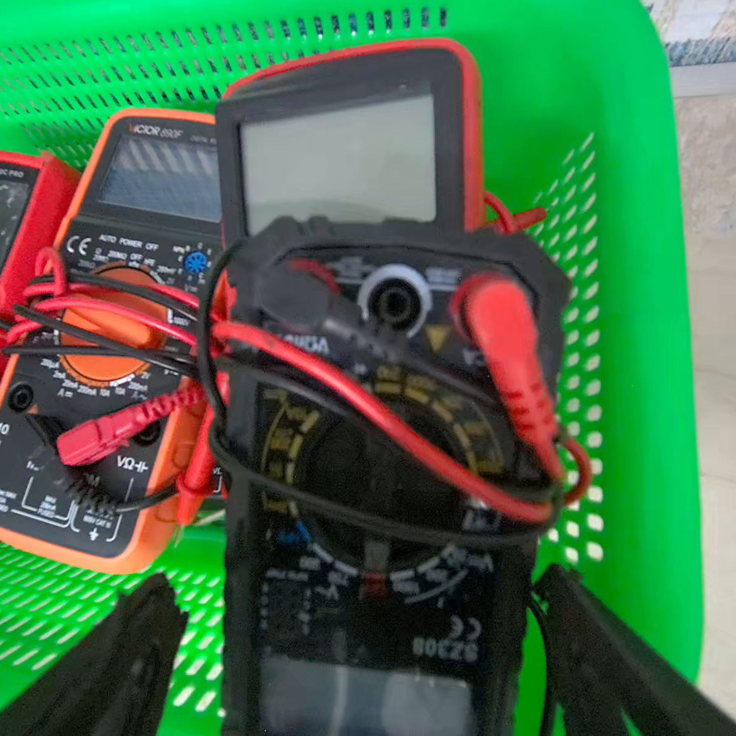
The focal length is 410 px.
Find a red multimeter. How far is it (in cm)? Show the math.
Location: (351, 139)
Edge pixels: (219, 145), (480, 133)
Size in pixels = sqrt((480 - 219)^2 + (145 - 133)^2) = 261 px
Physical size: about 8.5 cm
Distance = focal length * physical size / size in pixels = 410 * 8.5 / 261 = 13.4 cm
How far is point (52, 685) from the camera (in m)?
0.07
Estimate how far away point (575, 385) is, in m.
0.13
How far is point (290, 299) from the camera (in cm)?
7.8
